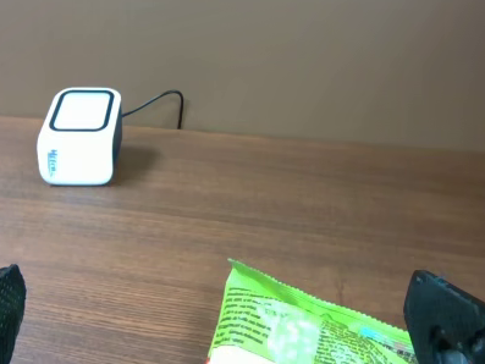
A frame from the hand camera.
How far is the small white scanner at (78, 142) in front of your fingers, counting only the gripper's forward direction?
35.0 cm
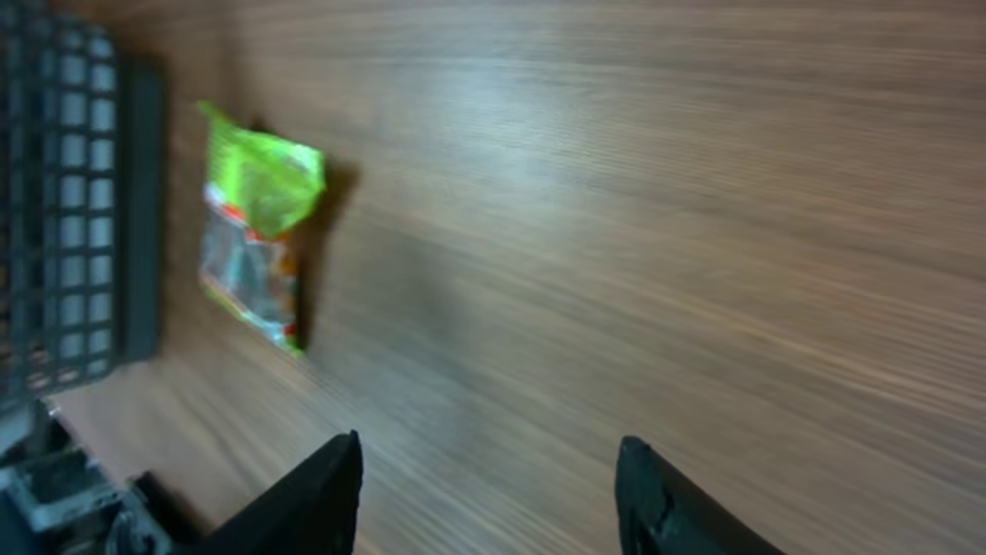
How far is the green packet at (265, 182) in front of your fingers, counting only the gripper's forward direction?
26.9 cm
